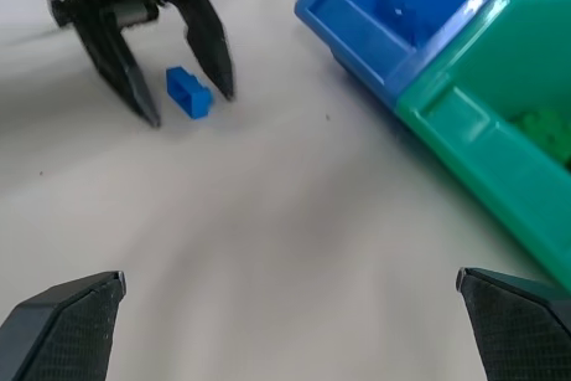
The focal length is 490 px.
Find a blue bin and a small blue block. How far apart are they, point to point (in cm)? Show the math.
Blue bin: at (405, 20), depth ≈ 32.2 cm
Small blue block: at (187, 92), depth ≈ 25.7 cm
Difference across the image ≈ 14.8 cm
Depth difference = 32.2 − 25.7 = 6.5 cm
Total distance = √(difference across the image² + depth difference²) = √(14.8² + 6.5²) = 16.2 cm
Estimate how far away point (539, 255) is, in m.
0.18
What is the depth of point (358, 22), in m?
0.27
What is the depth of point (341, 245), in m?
0.21
